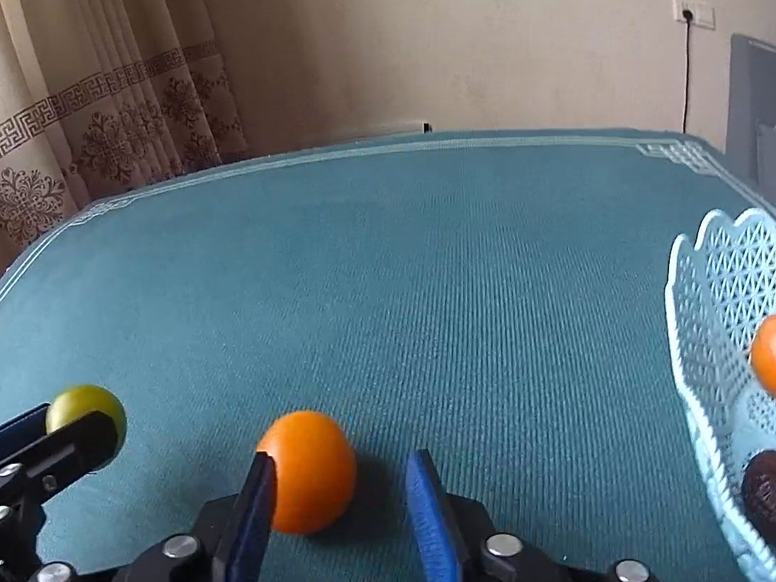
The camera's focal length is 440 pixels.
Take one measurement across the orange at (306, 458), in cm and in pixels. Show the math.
Physical size ≈ 4.2 cm
Endpoints: (298, 410), (320, 531)
Size in the image = √((320 - 298)² + (531 - 410)²) = 123 px
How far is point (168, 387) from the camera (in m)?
0.218
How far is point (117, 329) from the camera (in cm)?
26.6
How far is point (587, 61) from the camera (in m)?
0.955
